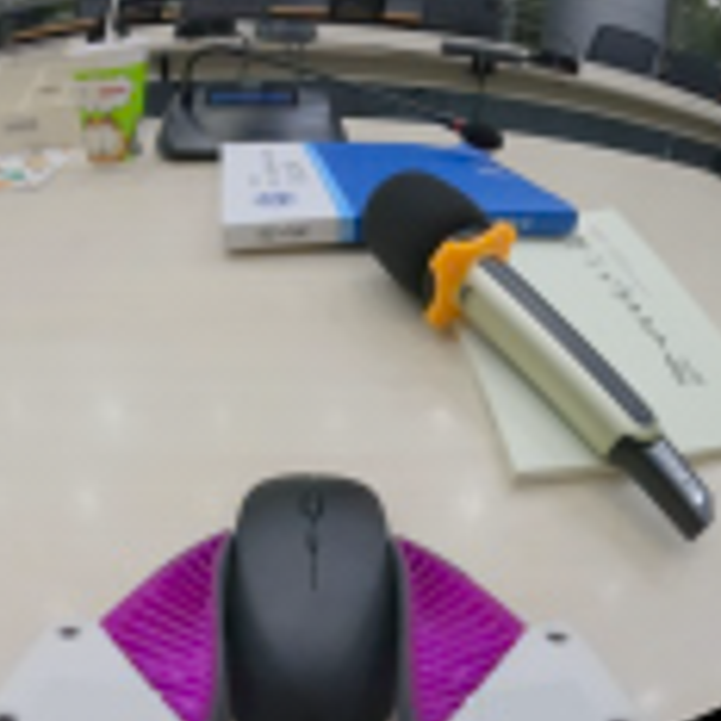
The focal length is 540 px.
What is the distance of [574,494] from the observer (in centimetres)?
24.1

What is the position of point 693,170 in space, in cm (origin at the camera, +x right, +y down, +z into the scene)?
(61.3, -33.2, 80.5)

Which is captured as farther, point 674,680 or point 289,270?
point 289,270

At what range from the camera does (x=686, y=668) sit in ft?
0.544

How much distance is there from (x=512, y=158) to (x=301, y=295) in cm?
43.9

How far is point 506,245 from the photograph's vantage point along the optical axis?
0.304 metres

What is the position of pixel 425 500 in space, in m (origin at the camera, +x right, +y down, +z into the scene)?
(0.029, 0.061, 0.232)

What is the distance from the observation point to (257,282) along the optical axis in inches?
13.96

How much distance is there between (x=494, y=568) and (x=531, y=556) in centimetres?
1.8

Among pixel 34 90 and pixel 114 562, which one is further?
pixel 34 90

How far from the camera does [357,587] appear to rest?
0.148 m

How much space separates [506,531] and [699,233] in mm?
519

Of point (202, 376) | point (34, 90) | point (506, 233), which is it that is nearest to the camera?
point (202, 376)

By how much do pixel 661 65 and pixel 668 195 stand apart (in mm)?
3572

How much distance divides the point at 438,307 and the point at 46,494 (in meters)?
0.227

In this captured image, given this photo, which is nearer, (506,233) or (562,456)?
(562,456)

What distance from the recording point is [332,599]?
14.4 centimetres

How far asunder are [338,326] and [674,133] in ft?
6.838

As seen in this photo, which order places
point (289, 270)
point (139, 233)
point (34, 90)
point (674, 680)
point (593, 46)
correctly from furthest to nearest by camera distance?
point (593, 46)
point (34, 90)
point (139, 233)
point (289, 270)
point (674, 680)

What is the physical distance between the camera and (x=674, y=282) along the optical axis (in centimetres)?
39.1

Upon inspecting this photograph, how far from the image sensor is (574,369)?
247 mm

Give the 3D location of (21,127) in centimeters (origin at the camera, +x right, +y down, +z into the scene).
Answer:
(-42.4, -29.5, 54.5)

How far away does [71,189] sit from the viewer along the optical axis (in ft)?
1.520
